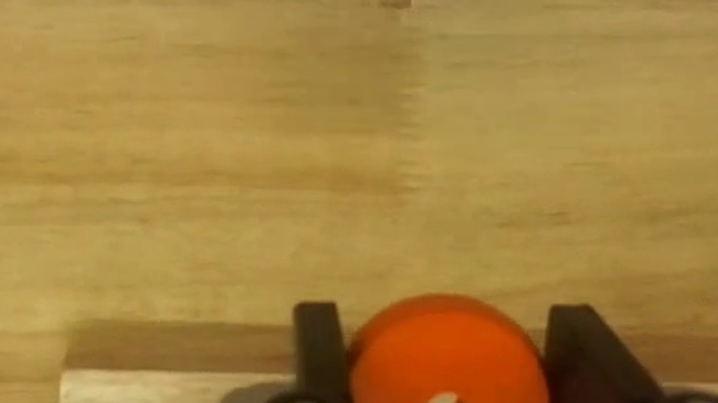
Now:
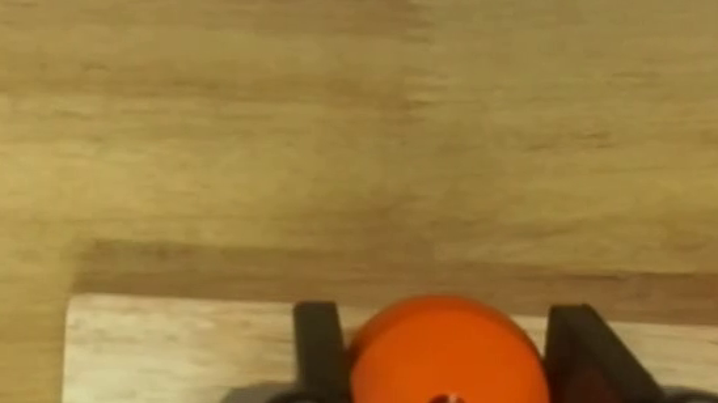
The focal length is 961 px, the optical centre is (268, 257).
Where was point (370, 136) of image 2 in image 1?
[366, 216]
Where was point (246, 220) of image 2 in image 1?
[264, 284]
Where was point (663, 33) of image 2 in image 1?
[614, 130]
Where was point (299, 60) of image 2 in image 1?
[308, 155]
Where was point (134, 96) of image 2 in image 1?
[172, 185]
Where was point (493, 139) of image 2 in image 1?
[469, 218]
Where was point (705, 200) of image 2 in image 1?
[646, 267]
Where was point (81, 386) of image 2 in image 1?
out of view
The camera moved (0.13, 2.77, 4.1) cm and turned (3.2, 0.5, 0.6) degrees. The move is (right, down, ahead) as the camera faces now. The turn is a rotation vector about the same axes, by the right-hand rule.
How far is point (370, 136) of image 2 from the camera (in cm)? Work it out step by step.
In image 1: (366, 216)
Lens distortion: small
Without the rotation = (366, 216) rotated by (-3.2, -0.5, -0.6) degrees = (357, 269)
Disparity in y = 269 - 136 = 133 px
Pixels from centre = 269 - 257 = 12 px
Depth = (focal length * move down - pixels from centre * move ahead) / disparity = (961 * 2.77 - 12 * 4.1) / 133 = (2661.97 - 49.2) / 133 = 2612.77 / 133 = 19.6 cm
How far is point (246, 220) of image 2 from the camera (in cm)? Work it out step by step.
In image 1: (264, 284)
Lens distortion: small
Without the rotation = (264, 284) rotated by (-3.2, -0.5, -0.6) degrees = (256, 338)
Disparity in y = 338 - 220 = 118 px
Pixels from centre = 338 - 257 = 81 px
Depth = (focal length * move down - pixels from centre * move ahead) / disparity = (961 * 2.77 - 81 * 4.1) / 118 = (2661.97 - 332.1) / 118 = 2329.87 / 118 = 19.7 cm
